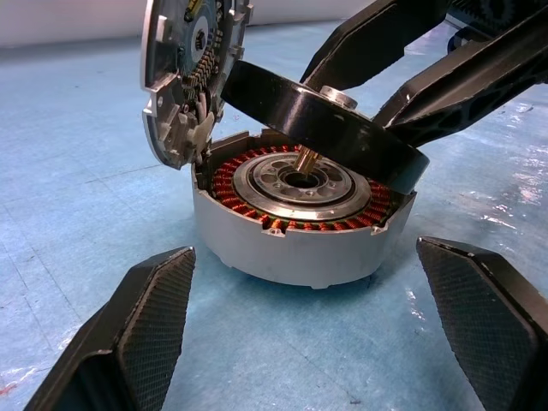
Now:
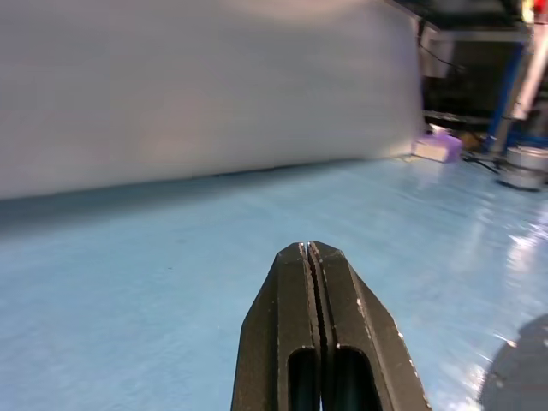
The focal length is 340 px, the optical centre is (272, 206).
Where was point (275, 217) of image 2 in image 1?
hidden
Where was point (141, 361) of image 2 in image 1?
[16, 124]
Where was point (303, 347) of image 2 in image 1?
on the gripper
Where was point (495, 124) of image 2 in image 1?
out of view
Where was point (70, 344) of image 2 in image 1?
out of view
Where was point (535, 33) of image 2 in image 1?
out of view
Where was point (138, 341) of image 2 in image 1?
[21, 115]
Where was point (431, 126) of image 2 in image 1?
out of view
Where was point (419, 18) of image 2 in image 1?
out of view
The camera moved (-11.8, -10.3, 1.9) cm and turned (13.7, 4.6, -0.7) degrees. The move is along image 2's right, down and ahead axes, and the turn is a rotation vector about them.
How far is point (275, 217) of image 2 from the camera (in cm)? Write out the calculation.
Match in image 1: hidden, so can't triangulate
Depth by eye ≈ 43.5 cm
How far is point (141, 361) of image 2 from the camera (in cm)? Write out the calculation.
Match in image 1: (16, 124)
Lens distortion: small
Corrected for the turn = (16, 124) rotated by (-13.7, -4.6, 0.7) degrees = (-20, 201)
Shift in x = -20 - 141 = -161 px
Pixels from centre = -20 - 272 = -292 px
Depth = (focal length × move right - pixels from centre × move ahead) / shift = (340 × (-11.8) - (-292) × 1.9) / (-161) = (-4012 - (-554.8)) / (-161) = -3457.2 / (-161) = 21.5 cm
